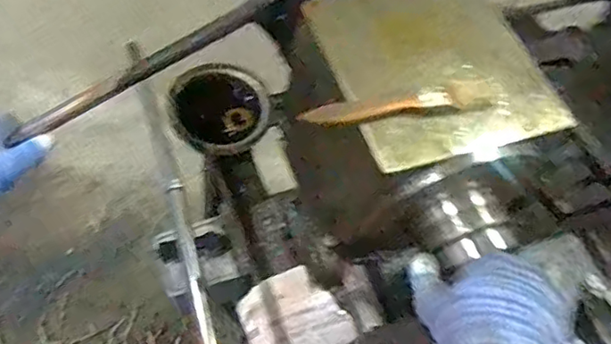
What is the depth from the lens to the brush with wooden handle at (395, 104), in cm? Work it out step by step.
Edges: (296, 118), (487, 96)
True span across the line of sight: about 14.0 cm
Apparent span = sqrt((487 - 296)^2 + (118 - 96)^2) = 192 px
Focal length: about 580 px
Distance from the camera = focal length * true span / apparent span = 580 * 14.0 / 192 = 42.3 cm
